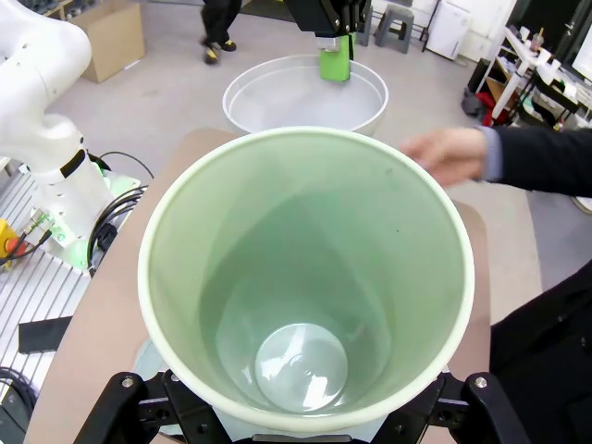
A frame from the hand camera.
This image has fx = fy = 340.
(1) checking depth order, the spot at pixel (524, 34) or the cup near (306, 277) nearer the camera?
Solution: The cup near (306, 277)
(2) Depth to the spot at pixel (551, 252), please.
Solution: 1.76 metres
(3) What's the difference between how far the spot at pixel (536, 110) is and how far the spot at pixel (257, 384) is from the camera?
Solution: 1.80 metres
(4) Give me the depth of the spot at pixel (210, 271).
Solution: 0.12 metres
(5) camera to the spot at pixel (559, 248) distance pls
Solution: 1.79 metres
